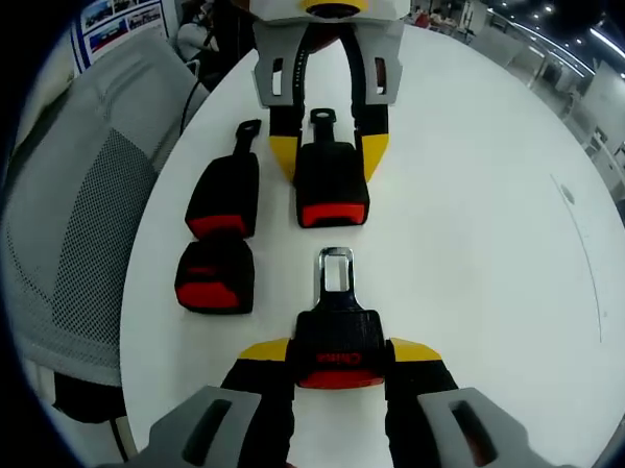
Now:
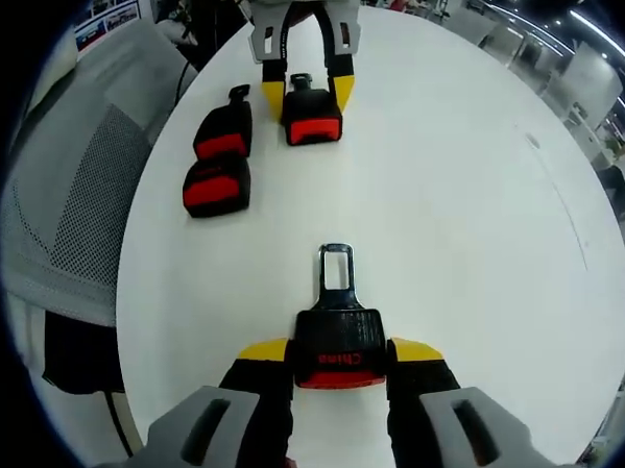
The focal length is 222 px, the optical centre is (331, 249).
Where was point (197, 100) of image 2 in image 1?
[201, 134]
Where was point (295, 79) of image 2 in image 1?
[316, 117]
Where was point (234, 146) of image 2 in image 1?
[234, 224]
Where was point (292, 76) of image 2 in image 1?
[313, 112]
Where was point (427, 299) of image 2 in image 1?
hidden
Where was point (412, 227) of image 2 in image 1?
[434, 343]
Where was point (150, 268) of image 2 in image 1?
[151, 352]
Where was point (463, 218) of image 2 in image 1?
[490, 322]
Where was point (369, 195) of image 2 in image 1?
[393, 304]
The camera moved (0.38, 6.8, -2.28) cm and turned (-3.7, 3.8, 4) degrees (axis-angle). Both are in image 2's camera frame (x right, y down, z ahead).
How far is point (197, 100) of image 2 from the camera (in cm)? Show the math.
In image 1: (201, 134)
Lens distortion: too large to triangulate
Estimated depth ~ 22.8 cm
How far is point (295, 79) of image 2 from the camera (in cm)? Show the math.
In image 1: (316, 117)
Lens distortion: too large to triangulate
Estimated depth ~ 22.6 cm
